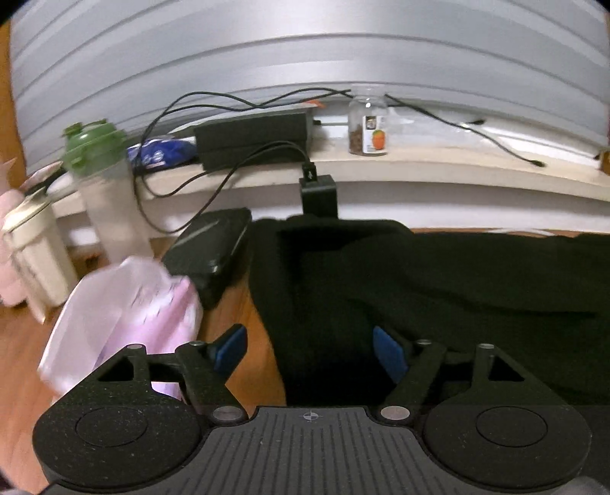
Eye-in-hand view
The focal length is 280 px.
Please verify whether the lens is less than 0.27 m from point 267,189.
No
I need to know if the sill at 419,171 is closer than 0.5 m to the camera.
Yes
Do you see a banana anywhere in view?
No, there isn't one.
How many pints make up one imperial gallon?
8 pints
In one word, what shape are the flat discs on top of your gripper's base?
Round
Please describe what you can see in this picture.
A black gripper with blue-tipped fingers is in front of a dark cloth, with a jar, black cables, a shaker bottle and a pale plastic bag around a white ledge.
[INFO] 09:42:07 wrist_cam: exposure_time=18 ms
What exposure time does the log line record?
18 ms
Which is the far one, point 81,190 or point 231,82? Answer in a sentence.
Point 231,82 is further away.
